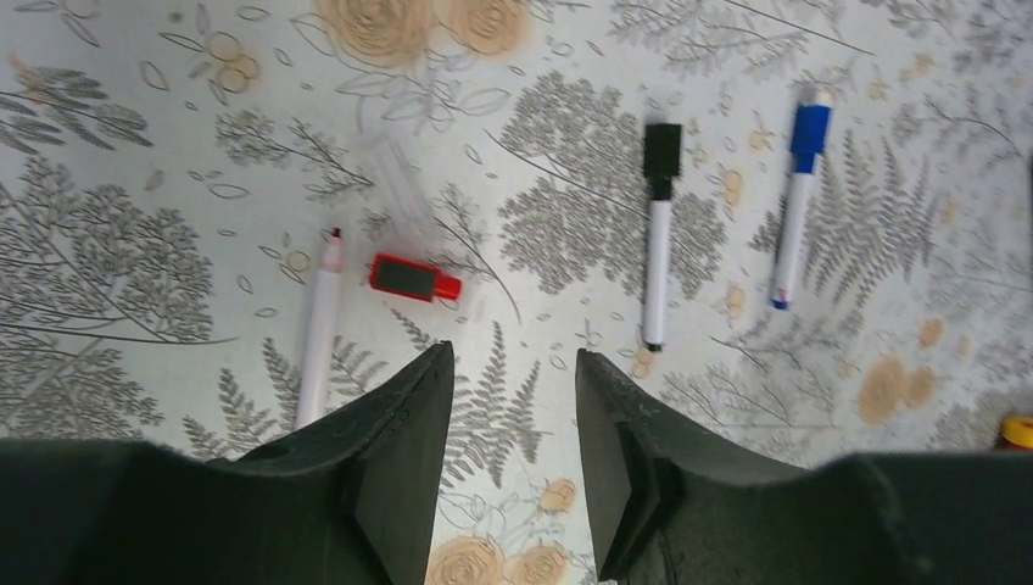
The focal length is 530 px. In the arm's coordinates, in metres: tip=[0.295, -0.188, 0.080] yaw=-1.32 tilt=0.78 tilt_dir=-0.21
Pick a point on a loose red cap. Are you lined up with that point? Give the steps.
Loose red cap: pixel (416, 278)
Going straight down, the gripper lands at: (443, 315)
Error right in the picture ~ -0.014 m
Error up in the picture ~ 0.018 m
Picture right, in the arm's axes = (cos(yaw), sin(yaw)) = (cos(-1.32), sin(-1.32)) = (0.248, -0.969)
Picture up, in the arm's axes = (-sin(yaw), cos(yaw)) = (0.969, 0.248)
Move = error right * picture right + error up * picture up = -0.014 * (0.248, -0.969) + 0.018 * (0.969, 0.248) = (0.014, 0.018) m
Goal = tip + move = (0.295, -0.188) + (0.014, 0.018) = (0.309, -0.170) m
Length of the move = sqrt(0.014**2 + 0.018**2) = 0.023 m
Lined up (within 0.02 m)? 0.023 >= 0.02, so no
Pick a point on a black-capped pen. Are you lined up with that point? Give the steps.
Black-capped pen: pixel (659, 233)
Going straight down, the gripper lands at: (443, 315)
Error right in the picture ~ 0.098 m
Error up in the picture ~ 0.032 m
Picture right, in the arm's axes = (cos(yaw), sin(yaw)) = (cos(-1.32), sin(-1.32)) = (0.248, -0.969)
Picture up, in the arm's axes = (-sin(yaw), cos(yaw)) = (0.969, 0.248)
Move = error right * picture right + error up * picture up = 0.098 * (0.248, -0.969) + 0.032 * (0.969, 0.248) = (0.055, -0.087) m
Goal = tip + move = (0.295, -0.188) + (0.055, -0.087) = (0.350, -0.275) m
Length of the move = sqrt(0.055**2 + (-0.087)**2) = 0.103 m
Lined up (within 0.02 m)? 0.103 >= 0.02, so no
